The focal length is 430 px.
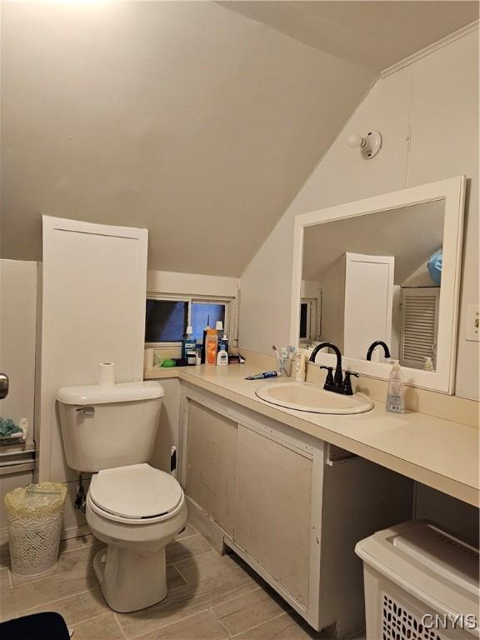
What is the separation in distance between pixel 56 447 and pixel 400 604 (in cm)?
158

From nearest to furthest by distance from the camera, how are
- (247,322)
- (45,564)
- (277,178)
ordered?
(45,564) → (277,178) → (247,322)

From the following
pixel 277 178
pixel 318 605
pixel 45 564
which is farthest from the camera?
pixel 277 178

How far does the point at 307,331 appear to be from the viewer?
2148 millimetres

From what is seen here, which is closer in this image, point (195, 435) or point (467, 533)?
point (467, 533)

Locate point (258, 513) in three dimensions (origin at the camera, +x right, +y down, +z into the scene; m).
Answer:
(0.07, 0.77, 1.73)

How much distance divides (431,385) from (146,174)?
4.88 ft

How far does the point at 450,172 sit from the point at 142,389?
1.55 m

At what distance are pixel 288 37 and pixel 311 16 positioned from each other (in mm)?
138

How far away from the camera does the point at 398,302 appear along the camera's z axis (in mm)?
1712

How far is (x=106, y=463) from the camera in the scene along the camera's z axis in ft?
6.36

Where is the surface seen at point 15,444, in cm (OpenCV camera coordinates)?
(-109, 61, 210)

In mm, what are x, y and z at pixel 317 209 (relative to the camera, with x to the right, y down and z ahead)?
(386, -547, 2141)

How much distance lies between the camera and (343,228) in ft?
6.48

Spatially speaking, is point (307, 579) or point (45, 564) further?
point (45, 564)

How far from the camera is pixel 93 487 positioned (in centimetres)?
170

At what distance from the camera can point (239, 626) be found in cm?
156

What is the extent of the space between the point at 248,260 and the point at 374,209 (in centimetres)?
97

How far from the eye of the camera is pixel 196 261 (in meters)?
2.52

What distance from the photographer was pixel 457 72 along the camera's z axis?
5.05ft

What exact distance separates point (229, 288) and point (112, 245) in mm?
843

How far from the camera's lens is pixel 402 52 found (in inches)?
65.5

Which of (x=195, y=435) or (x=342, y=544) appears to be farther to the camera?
(x=195, y=435)
